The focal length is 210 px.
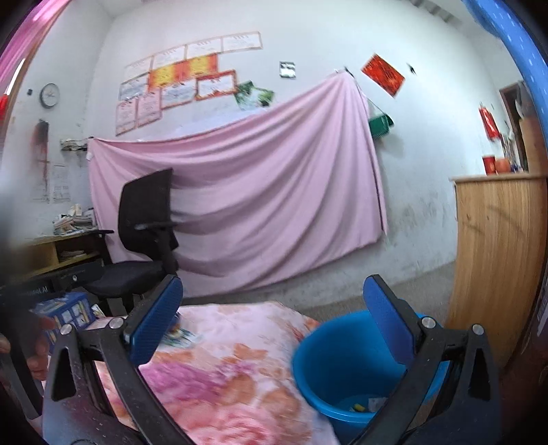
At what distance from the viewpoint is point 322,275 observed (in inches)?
49.12

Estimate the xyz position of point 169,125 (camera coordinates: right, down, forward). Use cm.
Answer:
(-65.4, -59.9, 115.2)

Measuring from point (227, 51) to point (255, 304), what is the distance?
1.573m

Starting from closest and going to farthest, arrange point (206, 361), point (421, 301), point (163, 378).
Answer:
point (163, 378) < point (206, 361) < point (421, 301)

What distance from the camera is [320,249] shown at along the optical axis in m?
1.162

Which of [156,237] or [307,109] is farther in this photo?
[307,109]

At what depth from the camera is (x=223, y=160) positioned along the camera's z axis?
3.687 feet

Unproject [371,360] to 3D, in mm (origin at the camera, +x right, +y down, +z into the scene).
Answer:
(225, 319, 351)

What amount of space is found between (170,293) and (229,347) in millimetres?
257

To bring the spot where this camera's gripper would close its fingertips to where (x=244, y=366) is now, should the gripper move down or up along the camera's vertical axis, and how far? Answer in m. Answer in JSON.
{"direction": "down", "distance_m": 0.163}

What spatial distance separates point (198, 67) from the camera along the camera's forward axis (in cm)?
113.2

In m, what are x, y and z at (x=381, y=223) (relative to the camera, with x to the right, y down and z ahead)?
(0.684, 0.032, 1.170)

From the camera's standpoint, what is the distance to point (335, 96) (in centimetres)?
114.4

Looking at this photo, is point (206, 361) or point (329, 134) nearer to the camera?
point (206, 361)

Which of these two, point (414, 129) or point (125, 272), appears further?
point (414, 129)

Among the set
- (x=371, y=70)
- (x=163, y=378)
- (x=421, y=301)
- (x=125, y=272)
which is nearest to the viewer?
(x=163, y=378)

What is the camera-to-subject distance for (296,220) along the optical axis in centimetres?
115.9

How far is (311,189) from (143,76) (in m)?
1.518

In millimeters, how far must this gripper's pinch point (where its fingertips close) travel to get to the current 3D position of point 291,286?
1187

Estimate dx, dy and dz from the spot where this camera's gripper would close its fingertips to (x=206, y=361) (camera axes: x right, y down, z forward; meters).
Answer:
(-0.096, 0.175, 0.117)

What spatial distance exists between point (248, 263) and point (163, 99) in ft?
4.018

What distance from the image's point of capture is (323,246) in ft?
3.806

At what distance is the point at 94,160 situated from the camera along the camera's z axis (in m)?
1.014

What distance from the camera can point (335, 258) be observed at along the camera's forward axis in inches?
46.77

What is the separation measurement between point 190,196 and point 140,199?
30.4 centimetres

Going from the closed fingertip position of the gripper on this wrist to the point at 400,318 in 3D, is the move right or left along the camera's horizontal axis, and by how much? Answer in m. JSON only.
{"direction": "right", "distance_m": 0.053}

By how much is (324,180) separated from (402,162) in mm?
650
